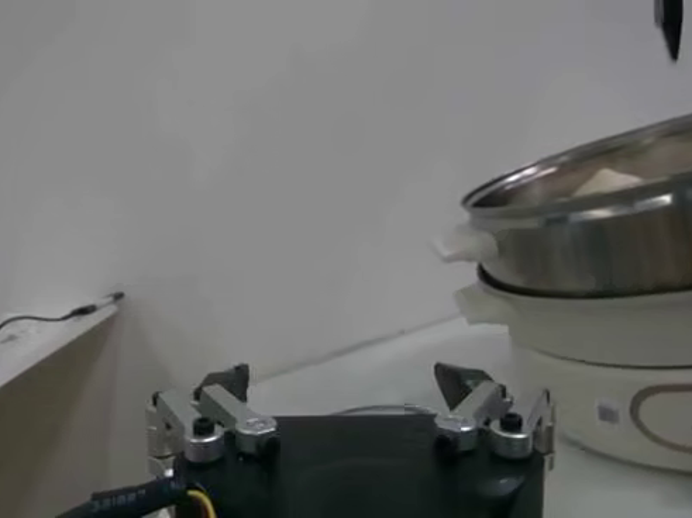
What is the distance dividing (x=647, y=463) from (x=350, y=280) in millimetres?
482

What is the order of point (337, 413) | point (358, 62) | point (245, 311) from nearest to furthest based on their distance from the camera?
point (337, 413)
point (358, 62)
point (245, 311)

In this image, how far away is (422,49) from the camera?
704 millimetres

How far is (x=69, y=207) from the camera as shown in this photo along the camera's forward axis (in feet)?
2.326

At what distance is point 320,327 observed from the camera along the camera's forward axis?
0.768 m

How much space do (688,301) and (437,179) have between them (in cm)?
47.6

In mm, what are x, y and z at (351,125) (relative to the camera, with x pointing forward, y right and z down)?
(716, 7, -203)

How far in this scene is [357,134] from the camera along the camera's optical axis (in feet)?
2.357

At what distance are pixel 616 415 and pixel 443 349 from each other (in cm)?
33.8

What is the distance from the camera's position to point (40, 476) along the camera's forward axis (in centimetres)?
77.6

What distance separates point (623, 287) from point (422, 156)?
463 mm

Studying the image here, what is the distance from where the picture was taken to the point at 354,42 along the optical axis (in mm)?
696

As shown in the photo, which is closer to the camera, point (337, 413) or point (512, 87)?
point (337, 413)

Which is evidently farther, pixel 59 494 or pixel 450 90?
pixel 59 494

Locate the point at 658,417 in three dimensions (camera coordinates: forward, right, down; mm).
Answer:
(318, 206, 105)

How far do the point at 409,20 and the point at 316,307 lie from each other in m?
0.459

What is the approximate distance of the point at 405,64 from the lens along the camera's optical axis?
2.315 ft

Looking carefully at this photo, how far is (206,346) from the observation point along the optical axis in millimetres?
761

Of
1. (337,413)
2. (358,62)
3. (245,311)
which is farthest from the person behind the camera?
(245,311)

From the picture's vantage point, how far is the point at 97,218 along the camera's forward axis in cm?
71.5

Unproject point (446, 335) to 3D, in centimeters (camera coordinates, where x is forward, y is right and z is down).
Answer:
(71.3, 15.0, 11.6)

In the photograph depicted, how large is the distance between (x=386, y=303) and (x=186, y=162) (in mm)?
389
